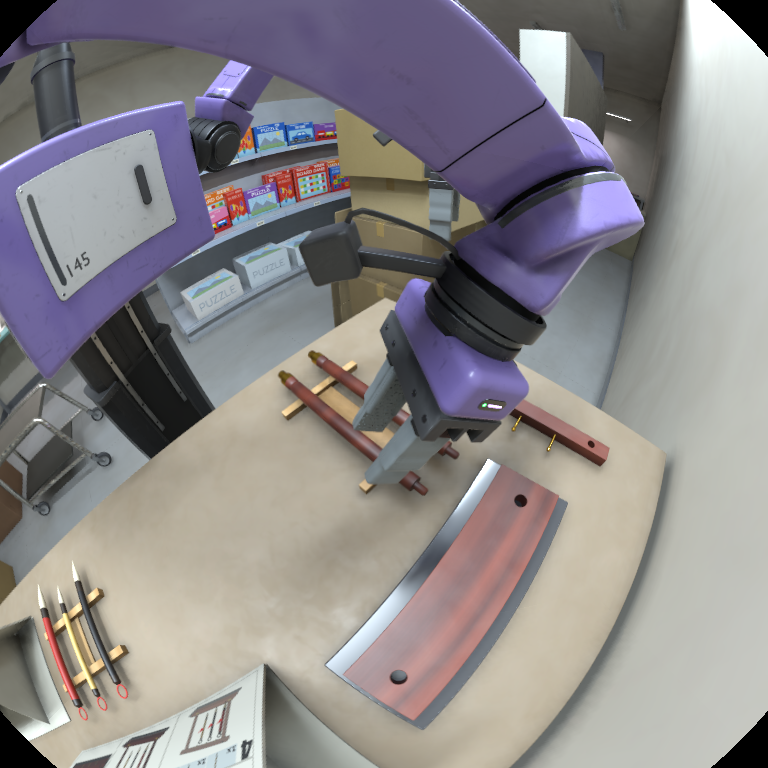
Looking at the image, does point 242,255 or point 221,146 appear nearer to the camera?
point 221,146

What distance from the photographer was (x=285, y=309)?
206.3 cm

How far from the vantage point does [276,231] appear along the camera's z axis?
2.370 m

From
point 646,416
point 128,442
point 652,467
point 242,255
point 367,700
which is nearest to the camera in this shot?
point 367,700

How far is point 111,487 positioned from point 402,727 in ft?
5.796

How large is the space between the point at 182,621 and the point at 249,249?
267.2cm

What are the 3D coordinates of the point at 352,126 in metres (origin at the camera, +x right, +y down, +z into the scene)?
(-0.126, -1.033, 0.908)

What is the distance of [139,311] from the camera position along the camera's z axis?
44.8cm

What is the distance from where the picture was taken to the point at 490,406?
14.6 cm

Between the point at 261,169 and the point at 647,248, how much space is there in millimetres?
3214

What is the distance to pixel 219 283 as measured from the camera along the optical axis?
6.097 feet

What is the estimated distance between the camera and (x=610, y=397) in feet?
3.676

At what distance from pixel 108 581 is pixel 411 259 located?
0.522 meters

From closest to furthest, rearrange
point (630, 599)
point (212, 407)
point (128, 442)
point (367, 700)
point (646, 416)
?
point (367, 700) → point (630, 599) → point (646, 416) → point (212, 407) → point (128, 442)

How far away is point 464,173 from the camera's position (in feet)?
0.276

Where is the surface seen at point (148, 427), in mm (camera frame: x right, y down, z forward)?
(-505, 93, 512)

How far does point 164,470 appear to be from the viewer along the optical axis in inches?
14.12

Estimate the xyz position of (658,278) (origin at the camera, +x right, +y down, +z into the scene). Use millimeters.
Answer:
(1281, -492, 946)

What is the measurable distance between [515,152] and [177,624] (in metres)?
0.474

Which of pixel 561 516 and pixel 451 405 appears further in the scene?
pixel 561 516

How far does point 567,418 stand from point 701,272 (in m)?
0.609

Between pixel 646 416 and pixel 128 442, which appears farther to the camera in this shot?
pixel 128 442

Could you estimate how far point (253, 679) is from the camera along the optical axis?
17.2 cm
